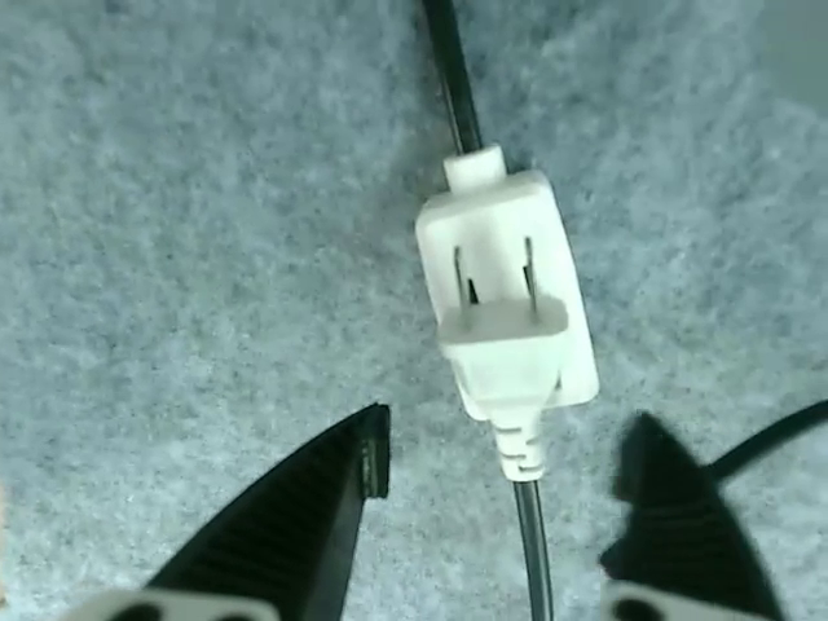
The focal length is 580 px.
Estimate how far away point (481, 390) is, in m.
0.121
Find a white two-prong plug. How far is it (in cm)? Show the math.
Pixel: (501, 278)
Edges: (439, 329), (581, 298)
Span in pixels = √((581 - 439)² + (329 - 298)²) = 145 px
Real span ≈ 3.0 cm
Depth = focal length × real span / span in pixels = 580 × 3.0 / 145 = 12.0 cm
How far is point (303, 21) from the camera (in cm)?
11.6
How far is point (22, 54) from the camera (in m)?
0.124
